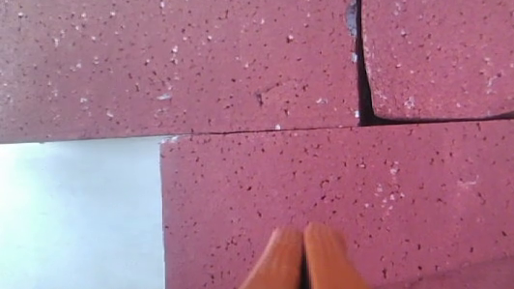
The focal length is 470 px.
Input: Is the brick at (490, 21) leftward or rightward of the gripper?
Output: right
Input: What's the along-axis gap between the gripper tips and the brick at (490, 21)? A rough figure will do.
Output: 12 centimetres
